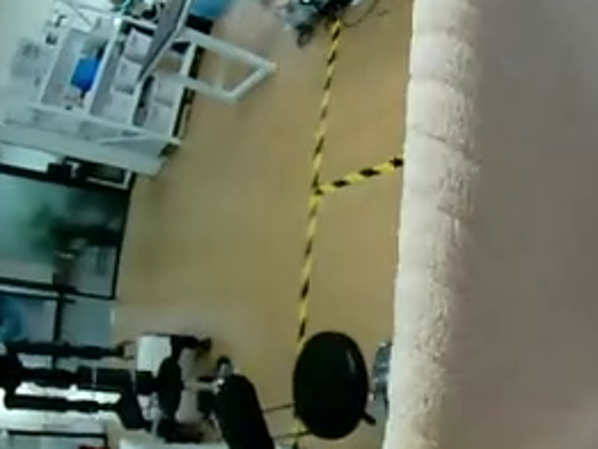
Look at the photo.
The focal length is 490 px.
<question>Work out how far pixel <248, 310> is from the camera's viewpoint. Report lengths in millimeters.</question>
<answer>2400 mm.</answer>
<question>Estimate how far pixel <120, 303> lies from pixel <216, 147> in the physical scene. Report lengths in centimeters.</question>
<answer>196.6 cm.</answer>
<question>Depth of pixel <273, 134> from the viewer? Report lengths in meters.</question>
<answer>2.656 m.</answer>
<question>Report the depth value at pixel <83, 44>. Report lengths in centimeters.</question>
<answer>357.9 cm.</answer>
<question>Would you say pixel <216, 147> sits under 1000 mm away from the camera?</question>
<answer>No.</answer>
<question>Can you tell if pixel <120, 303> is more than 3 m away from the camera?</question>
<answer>Yes.</answer>
